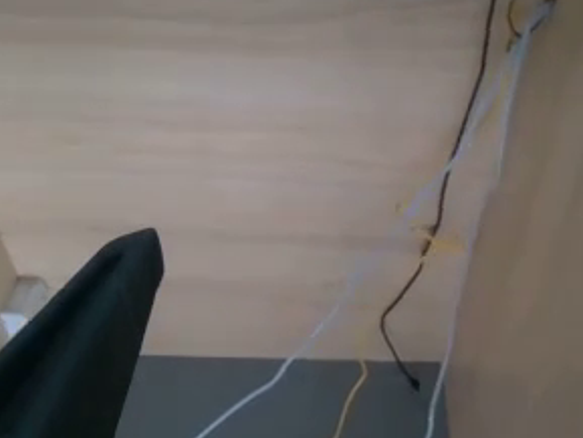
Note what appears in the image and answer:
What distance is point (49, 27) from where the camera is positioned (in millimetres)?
878

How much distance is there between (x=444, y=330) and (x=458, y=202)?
0.302 m

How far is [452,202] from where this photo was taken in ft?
3.277

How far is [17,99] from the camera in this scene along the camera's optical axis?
37.28 inches

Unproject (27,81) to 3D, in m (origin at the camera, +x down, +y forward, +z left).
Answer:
(-0.170, 0.930, 0.330)

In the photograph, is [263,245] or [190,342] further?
[190,342]

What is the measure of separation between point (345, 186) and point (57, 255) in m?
0.481

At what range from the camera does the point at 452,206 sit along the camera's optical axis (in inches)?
39.58

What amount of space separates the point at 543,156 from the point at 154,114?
0.506m

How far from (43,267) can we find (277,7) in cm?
59.9

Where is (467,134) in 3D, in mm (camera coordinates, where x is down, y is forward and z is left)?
(-112, 917, -239)

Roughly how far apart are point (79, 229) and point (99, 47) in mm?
318

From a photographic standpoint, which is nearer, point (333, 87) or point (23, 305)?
point (333, 87)

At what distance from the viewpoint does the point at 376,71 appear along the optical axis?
0.876 meters

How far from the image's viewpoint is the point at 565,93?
0.687 meters

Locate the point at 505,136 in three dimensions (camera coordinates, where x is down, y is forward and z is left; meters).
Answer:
(-0.109, 0.905, -0.288)

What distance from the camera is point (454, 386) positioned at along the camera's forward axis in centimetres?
113.6

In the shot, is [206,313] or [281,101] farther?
[206,313]

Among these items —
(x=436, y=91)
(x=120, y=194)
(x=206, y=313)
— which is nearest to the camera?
(x=436, y=91)

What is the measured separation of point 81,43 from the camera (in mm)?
889

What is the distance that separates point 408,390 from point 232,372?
32.5 centimetres

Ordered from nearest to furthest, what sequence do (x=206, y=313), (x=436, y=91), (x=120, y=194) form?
1. (x=436, y=91)
2. (x=120, y=194)
3. (x=206, y=313)

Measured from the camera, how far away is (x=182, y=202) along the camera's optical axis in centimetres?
104.5
